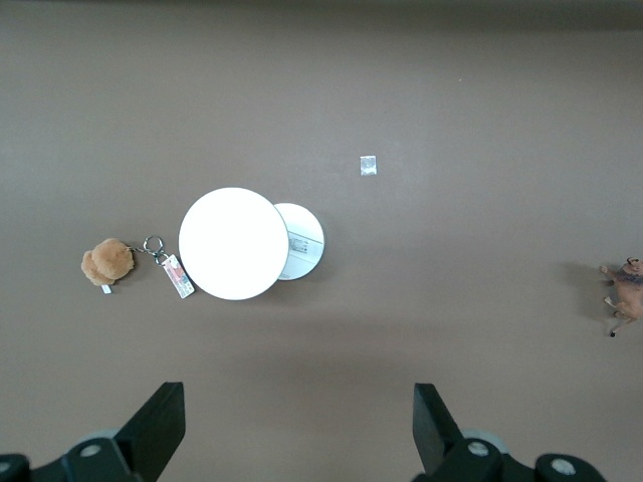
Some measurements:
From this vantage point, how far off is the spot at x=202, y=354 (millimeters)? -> 639 millimeters.
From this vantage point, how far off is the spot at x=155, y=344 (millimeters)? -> 642 millimeters.
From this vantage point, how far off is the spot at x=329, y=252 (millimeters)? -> 622 millimeters.
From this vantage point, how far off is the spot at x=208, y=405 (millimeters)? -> 642 millimeters.
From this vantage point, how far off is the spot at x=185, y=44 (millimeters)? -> 617 millimeters.
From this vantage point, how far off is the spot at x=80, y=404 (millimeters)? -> 653 millimeters.
